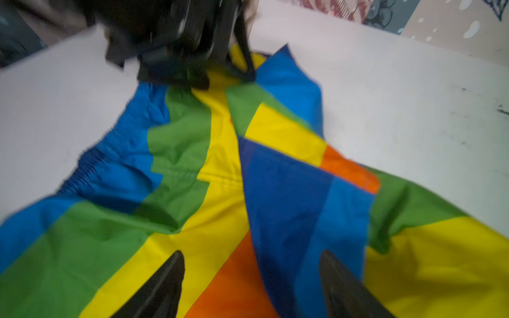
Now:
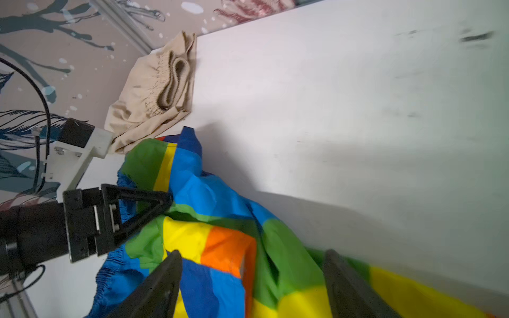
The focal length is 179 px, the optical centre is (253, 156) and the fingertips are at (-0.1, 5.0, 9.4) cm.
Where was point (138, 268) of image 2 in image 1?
[146, 171]
